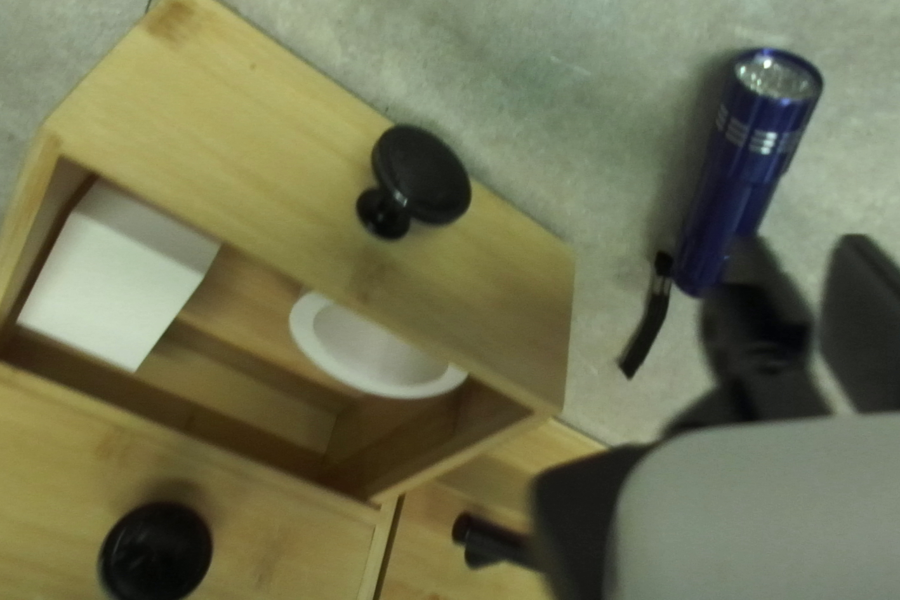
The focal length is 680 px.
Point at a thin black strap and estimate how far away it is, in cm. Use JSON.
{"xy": [662, 282], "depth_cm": 13.7}
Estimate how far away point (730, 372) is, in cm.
10.6
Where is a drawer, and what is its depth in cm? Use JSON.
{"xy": [44, 463], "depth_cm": 21.2}
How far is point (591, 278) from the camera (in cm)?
27.8
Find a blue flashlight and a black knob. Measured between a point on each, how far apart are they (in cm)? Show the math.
Blue flashlight: at (772, 91), depth ≈ 18.2 cm
Black knob: at (421, 193), depth ≈ 17.8 cm
Gap across the image ≈ 9.8 cm
Depth gap = 18.2 - 17.8 = 0.4 cm
Distance = √(gap across the image² + depth gap²) = √(9.8² + 0.4²) = 9.8 cm
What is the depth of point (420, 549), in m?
0.277
